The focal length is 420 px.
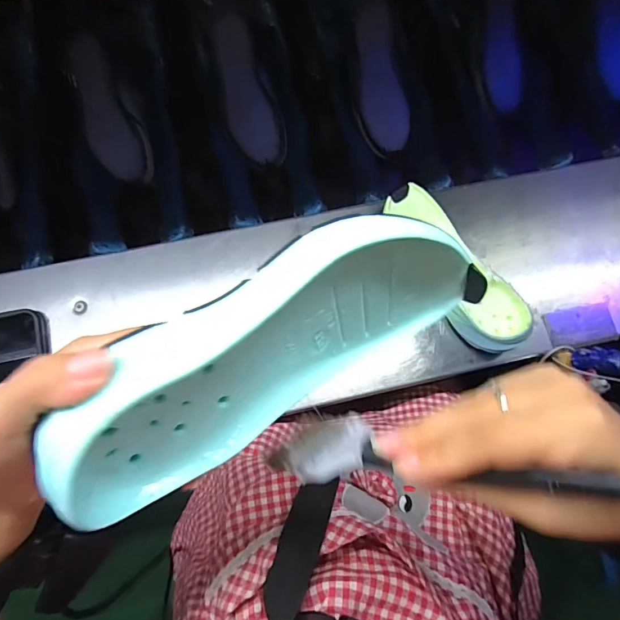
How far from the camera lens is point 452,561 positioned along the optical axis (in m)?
0.358

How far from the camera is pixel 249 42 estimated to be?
1.931 feet

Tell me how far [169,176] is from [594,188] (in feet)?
1.929

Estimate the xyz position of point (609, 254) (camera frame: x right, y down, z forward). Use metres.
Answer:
(0.391, -0.073, 0.559)

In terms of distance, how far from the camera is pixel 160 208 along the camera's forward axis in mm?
588

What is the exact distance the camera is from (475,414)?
0.594ft

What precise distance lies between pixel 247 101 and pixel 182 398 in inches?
20.61

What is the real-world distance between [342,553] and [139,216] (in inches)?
19.19

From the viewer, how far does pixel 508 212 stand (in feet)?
1.837

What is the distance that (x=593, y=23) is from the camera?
0.669 meters

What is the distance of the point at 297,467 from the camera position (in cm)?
21.6

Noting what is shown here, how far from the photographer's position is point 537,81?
26.63 inches

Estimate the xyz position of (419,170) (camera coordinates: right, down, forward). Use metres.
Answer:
(0.171, -0.217, 0.662)

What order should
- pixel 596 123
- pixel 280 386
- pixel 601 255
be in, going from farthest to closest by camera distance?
pixel 596 123, pixel 601 255, pixel 280 386

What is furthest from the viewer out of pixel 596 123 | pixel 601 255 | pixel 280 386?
pixel 596 123

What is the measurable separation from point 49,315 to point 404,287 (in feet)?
1.464

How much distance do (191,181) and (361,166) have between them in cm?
26.9

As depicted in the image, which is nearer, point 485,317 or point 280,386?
point 280,386

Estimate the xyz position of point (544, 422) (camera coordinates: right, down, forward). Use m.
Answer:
(0.091, 0.044, 0.165)

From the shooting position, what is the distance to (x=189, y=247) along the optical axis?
0.527 meters

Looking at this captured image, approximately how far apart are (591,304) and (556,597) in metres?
0.867

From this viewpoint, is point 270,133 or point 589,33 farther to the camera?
point 589,33

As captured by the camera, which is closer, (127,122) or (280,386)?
(280,386)
